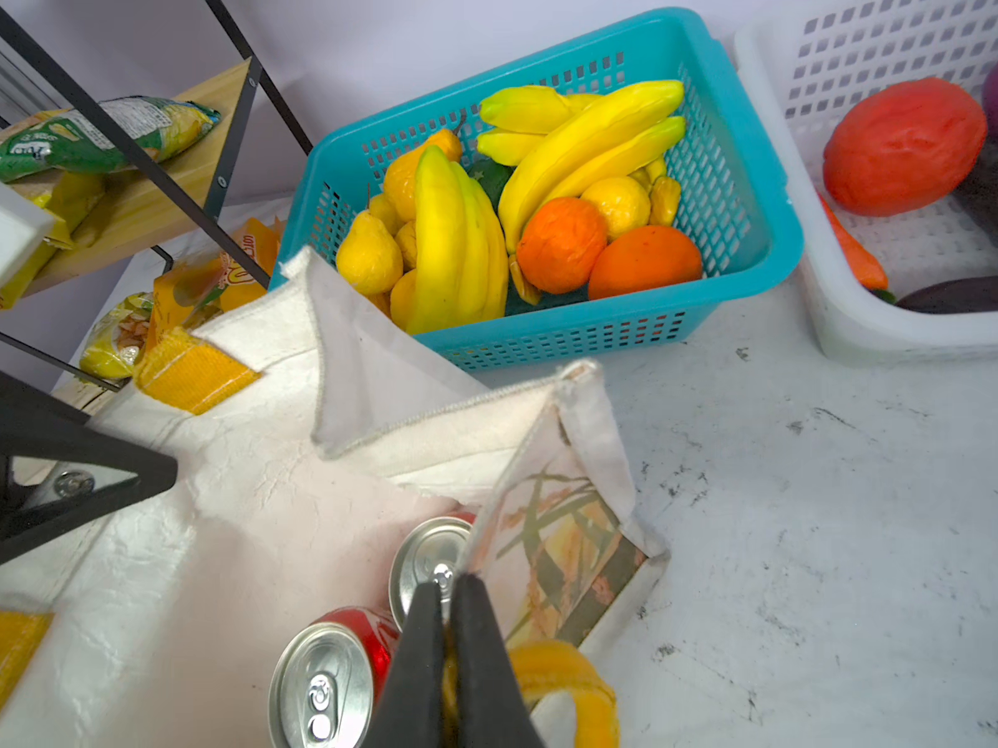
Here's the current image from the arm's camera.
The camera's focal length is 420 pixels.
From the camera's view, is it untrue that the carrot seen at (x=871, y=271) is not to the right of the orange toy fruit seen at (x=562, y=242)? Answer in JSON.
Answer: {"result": "yes"}
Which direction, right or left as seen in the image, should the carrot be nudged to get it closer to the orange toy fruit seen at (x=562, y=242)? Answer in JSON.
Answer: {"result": "left"}
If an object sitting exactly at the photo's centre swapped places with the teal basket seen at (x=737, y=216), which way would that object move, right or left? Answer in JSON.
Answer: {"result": "right"}
